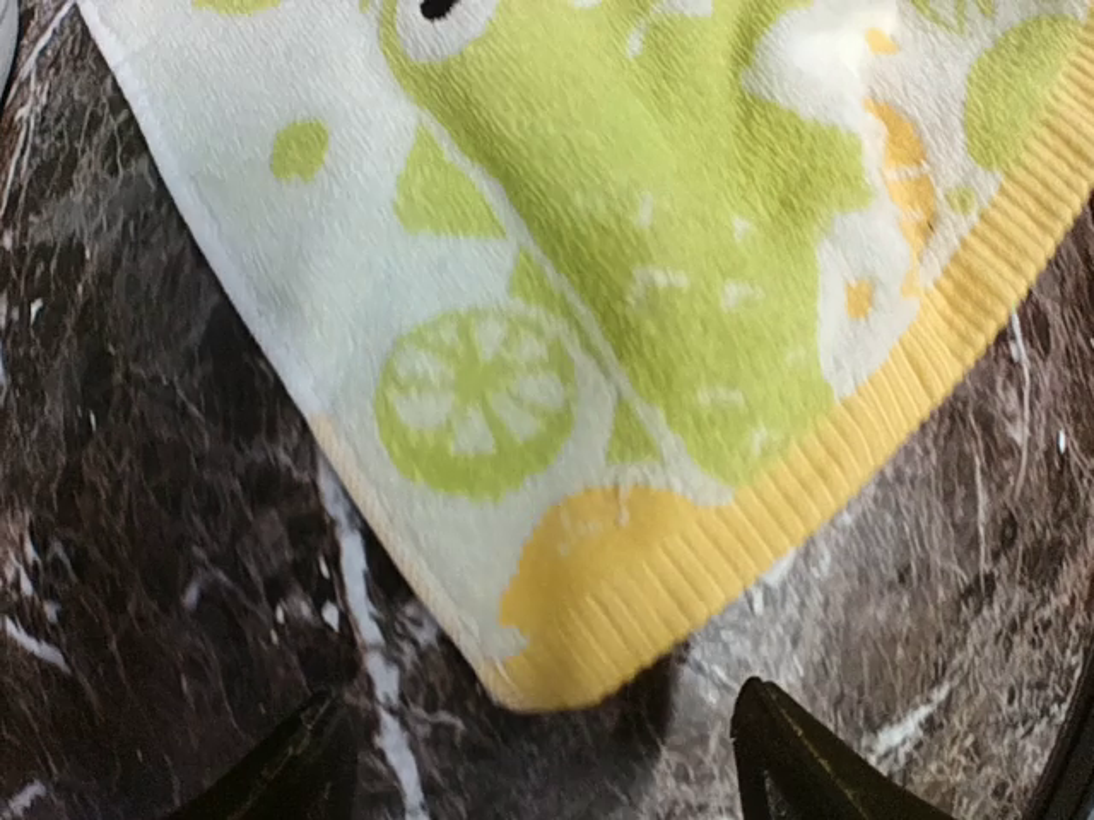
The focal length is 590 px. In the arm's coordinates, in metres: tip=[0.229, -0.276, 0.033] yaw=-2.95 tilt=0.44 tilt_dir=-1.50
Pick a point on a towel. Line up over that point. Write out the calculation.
Towel: pixel (605, 281)
Where the gripper would land: (542, 693)
Offset right in the picture: about 0.013 m
Offset up in the picture: about 0.077 m
Picture right, in the arm's axes = (cos(yaw), sin(yaw)) = (cos(-2.95), sin(-2.95)) = (-0.982, -0.190)
Picture up, in the arm's axes = (-sin(yaw), cos(yaw)) = (0.190, -0.982)
Move = offset right * picture right + offset up * picture up = 0.013 * (-0.982, -0.190) + 0.077 * (0.190, -0.982) = (0.002, -0.078) m
New position = tip + move = (0.229, -0.276) + (0.002, -0.078) = (0.231, -0.354) m
Length of the move = sqrt(0.002^2 + (-0.078)^2) = 0.078 m
Lined up already (within 0.02 m)? 0.078 >= 0.02, so no
